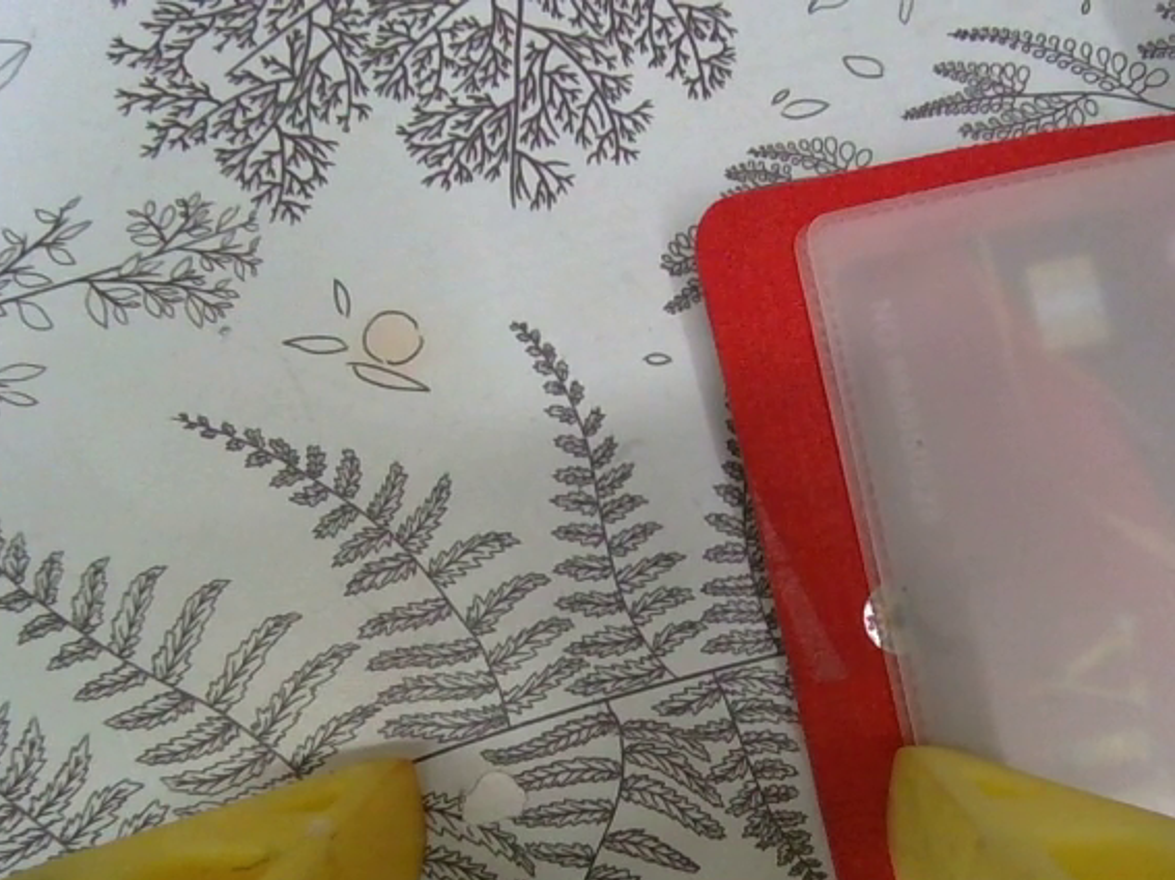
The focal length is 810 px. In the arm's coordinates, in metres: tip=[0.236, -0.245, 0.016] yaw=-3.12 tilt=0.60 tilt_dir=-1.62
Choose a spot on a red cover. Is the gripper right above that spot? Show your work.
Red cover: pixel (749, 232)
Spot straight below the gripper: (653, 788)
Gap right in the image ≈ 0.011 m
Gap up in the image ≈ 0.066 m
Image right, in the arm's axes = (cos(yaw), sin(yaw)) = (cos(-3.12), sin(-3.12)) = (-1.000, -0.022)
Image up, in the arm's axes = (-sin(yaw), cos(yaw)) = (0.022, -1.000)
Move = gap right × image right + gap up × image up = 0.011 × (-1.000, -0.022) + 0.066 × (0.022, -1.000) = (-0.010, -0.066) m
Goal = tip + move = (0.236, -0.245) + (-0.010, -0.066) = (0.226, -0.311) m
Distance to move = √((-0.010)² + (-0.066)²) = 0.067 m
Lined up (within 0.02 m)? 0.067 ≥ 0.02, so no
